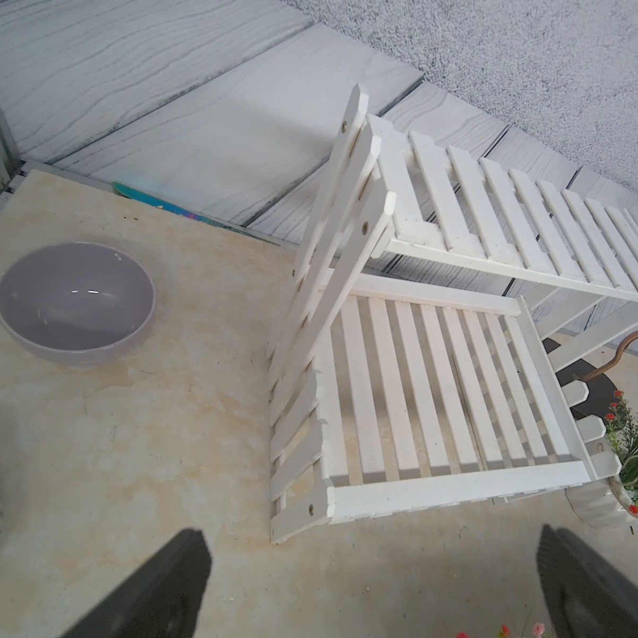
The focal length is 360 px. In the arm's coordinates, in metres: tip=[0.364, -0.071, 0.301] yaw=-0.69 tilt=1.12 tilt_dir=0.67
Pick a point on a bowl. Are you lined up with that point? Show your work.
Bowl: at (74, 297)
Going straight down, the gripper lands at: (228, 582)
Error right in the picture ≈ -0.194 m
Error up in the picture ≈ 0.217 m
Picture right, in the arm's axes = (cos(yaw), sin(yaw)) = (cos(-0.69), sin(-0.69)) = (0.771, -0.637)
Picture up, in the arm's axes = (-sin(yaw), cos(yaw)) = (0.637, 0.771)
Move = error right × picture right + error up × picture up = -0.194 × (0.771, -0.637) + 0.217 × (0.637, 0.771) = (-0.011, 0.291) m
Goal = tip + move = (0.364, -0.071) + (-0.011, 0.291) = (0.353, 0.220) m
Length of the move = √((-0.011)² + 0.291²) = 0.291 m
Lined up (within 0.02 m)? 0.291 ≥ 0.02, so no
